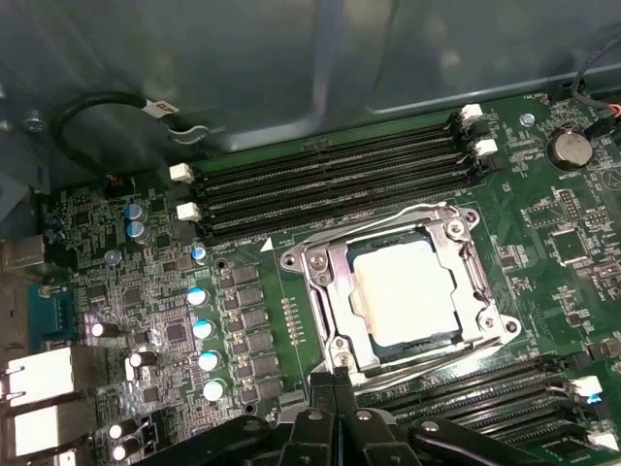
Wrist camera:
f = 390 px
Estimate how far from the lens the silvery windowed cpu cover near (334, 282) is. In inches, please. 7.0 in
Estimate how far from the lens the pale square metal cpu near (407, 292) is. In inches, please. 6.9 in
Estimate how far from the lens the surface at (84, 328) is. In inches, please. 6.8 in
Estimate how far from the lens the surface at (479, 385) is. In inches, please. 6.8 in
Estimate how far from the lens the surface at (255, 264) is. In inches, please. 7.3 in
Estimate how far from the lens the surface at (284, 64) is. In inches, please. 6.1 in
